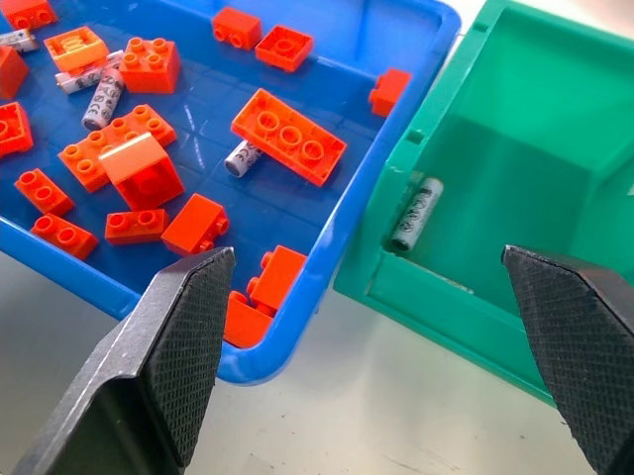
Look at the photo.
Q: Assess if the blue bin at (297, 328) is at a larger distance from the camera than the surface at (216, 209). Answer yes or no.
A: No.
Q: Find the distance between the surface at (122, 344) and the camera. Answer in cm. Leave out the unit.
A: 6.1
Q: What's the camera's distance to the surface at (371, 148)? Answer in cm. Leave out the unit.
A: 18.2
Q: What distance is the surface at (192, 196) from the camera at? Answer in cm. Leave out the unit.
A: 23.1
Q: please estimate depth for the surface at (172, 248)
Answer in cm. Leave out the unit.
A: 20.8
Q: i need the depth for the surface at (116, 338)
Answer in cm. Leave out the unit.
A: 6.2
